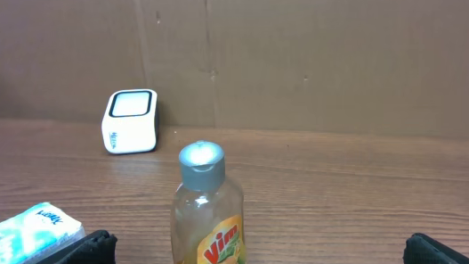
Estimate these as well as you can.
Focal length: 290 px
Query: which direction does the bottle need to be dragged to reach the teal packet, right or left?
Result: Left.
Query: Would 35 millimetres of travel straight ahead put the fingertips short of the teal packet?
Result: Yep.
